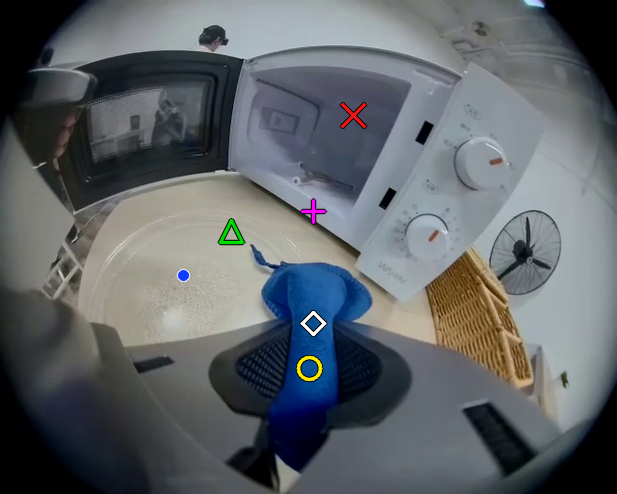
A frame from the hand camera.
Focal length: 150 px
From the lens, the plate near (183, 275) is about 12.2 cm away.
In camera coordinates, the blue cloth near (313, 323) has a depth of 9.6 cm.
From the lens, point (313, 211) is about 22.8 cm away.
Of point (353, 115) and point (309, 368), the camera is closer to point (309, 368).
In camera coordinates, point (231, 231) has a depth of 18.7 cm.
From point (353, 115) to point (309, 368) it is 49.9 cm.
